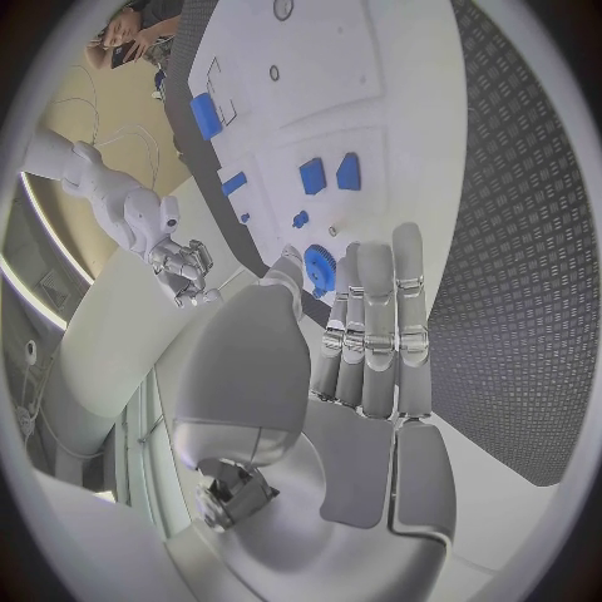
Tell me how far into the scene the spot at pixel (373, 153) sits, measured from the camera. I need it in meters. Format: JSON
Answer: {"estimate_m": 0.096}
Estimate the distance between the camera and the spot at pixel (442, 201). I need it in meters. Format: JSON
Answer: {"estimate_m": 0.084}
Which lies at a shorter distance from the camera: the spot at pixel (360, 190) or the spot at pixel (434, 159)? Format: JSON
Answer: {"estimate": "spot at pixel (434, 159)"}
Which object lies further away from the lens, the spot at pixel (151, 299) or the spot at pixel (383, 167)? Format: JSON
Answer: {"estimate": "spot at pixel (151, 299)"}
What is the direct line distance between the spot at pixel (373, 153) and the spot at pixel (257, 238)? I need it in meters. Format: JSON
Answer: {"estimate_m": 0.286}
